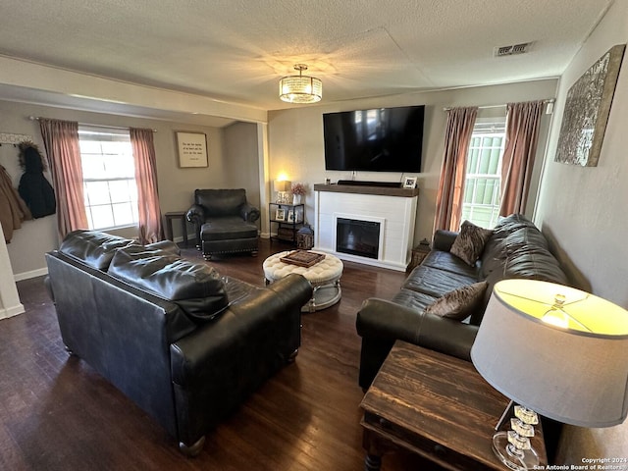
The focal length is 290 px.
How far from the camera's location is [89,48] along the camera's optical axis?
7.65 ft

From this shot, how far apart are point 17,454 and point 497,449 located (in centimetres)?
225

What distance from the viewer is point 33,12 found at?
5.78 ft

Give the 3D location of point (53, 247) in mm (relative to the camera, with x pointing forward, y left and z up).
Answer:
(3945, 3490, -164)

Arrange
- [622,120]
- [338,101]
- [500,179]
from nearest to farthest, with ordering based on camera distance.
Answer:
[622,120]
[500,179]
[338,101]

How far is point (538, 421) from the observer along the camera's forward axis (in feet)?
3.28

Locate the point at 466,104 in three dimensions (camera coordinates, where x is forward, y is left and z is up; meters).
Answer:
(3.66, -1.90, 1.63)

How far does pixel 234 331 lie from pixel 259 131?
14.7 ft

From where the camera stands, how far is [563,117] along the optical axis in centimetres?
251

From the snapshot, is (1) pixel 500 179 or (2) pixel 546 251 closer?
(2) pixel 546 251

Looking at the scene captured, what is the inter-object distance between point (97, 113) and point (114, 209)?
1.39 metres

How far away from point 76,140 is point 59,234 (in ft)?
4.16

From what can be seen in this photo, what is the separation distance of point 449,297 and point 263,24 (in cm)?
205

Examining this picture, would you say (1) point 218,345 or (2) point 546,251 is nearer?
(1) point 218,345

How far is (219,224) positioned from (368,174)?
8.16 ft

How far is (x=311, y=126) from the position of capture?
4.88m

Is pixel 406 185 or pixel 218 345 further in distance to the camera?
pixel 406 185

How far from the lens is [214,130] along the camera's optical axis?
18.7ft

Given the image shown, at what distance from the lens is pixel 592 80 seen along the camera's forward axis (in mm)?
1727

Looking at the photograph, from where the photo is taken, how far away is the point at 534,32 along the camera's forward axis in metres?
2.04

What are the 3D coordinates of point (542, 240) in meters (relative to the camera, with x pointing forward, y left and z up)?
(2.19, -1.70, -0.04)

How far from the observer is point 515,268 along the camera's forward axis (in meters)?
1.69

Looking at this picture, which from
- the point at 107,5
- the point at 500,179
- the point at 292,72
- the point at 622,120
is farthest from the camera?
the point at 500,179
